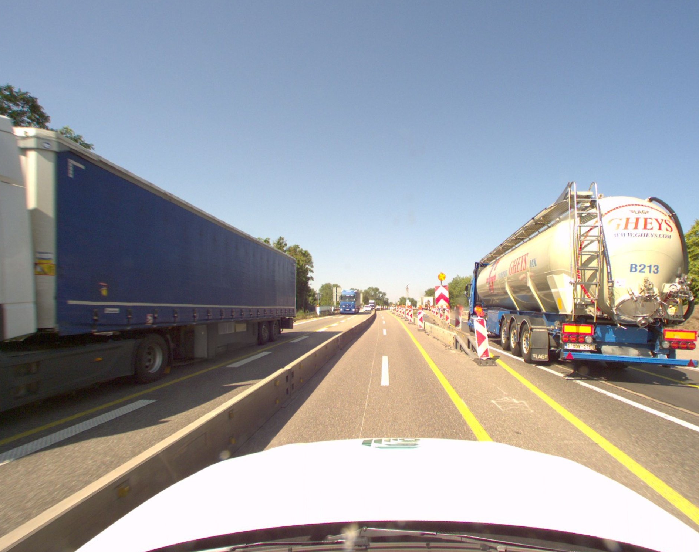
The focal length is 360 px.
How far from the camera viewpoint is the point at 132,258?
7144mm

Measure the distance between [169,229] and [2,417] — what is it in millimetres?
4487

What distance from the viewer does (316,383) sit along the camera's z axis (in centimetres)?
707

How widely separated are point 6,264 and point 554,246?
8711mm

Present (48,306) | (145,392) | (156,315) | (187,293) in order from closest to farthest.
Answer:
1. (48,306)
2. (145,392)
3. (156,315)
4. (187,293)

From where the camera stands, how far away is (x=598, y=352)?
19.2ft

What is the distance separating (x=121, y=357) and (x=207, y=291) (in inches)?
133

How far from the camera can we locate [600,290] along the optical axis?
19.6 feet

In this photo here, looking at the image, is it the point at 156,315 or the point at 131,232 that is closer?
the point at 131,232

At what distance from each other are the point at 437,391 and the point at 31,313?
5.98 meters

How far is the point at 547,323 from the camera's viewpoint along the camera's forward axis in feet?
25.9

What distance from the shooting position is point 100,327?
6.33m

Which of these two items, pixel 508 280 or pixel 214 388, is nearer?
pixel 214 388

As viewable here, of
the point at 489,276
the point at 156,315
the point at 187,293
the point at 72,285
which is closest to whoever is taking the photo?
the point at 72,285

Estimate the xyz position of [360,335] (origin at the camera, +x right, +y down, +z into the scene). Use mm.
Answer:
(657, 3055, 18296)

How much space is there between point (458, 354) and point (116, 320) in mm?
8445

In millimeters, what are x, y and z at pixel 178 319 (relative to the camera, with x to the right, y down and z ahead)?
(-3792, 995, 8511)

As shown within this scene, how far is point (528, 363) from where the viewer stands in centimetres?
859

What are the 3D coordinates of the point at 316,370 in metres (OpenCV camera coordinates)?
(-0.70, 2.15, 8.17)

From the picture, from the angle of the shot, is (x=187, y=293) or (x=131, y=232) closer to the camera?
(x=131, y=232)

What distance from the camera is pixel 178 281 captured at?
867 cm

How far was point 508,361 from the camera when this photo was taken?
8869mm

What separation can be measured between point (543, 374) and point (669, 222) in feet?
11.9
